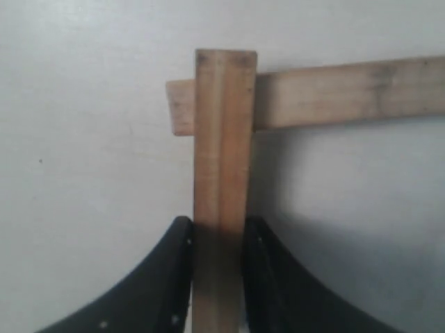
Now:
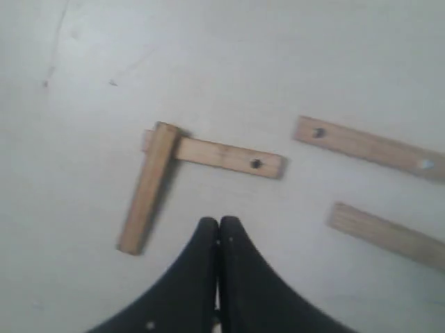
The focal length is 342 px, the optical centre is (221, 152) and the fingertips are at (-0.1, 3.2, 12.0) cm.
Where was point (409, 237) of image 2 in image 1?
out of view
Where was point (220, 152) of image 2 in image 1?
[372, 82]
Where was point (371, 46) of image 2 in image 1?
out of view
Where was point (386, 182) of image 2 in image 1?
out of view
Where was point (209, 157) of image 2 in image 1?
[344, 102]
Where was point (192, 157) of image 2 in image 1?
[304, 116]
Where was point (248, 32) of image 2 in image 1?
out of view
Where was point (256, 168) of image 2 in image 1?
out of view
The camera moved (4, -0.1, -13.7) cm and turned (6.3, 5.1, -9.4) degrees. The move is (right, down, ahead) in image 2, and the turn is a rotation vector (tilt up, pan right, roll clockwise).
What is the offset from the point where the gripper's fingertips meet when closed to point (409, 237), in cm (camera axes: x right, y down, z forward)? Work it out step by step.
In image 1: out of view, so can't triangulate
Estimated depth ~ 24.0 cm
Right of the camera ~ 13.0 cm
Down from the camera ~ 5.9 cm
Offset = (right, down, depth) - fingertips = (13.0, 5.9, 24.0) - (-0.1, 3.2, 12.0) = (13.1, 2.7, 12.0) cm
Would closing now pinch that exact spot? no
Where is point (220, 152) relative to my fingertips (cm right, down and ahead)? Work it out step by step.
In image 1: (372, 82)
Lens distortion: small
Without the rotation = (372, 82) rotated by (-6.3, -5.1, 9.4) degrees = (341, 144)
Shift in x = 341 - 220 = 121 px
Pixels from centre = 341 - 221 = 120 px
Depth = (focal length * move right - pixels from centre * move ahead) / shift = (342 * 4 - 120 * (-13.7)) / 121 = (1368 - (-1644)) / 121 = 3012 / 121 = 24.9 cm
Right of the camera = (x - centre x) * depth / focal length = (220 - 221) * 24.9 / 342 = -0.1 cm
Down from the camera = (y - centre y) * depth / focal length = (152 - 152) * 24.9 / 342 = 0.0 cm
Offset = (right, down, depth) - fingertips = (-0.1, 0.0, 24.9) - (-0.1, 3.2, 12.0) = (0.0, -3.2, 12.9) cm
Would closing now pinch that exact spot? no
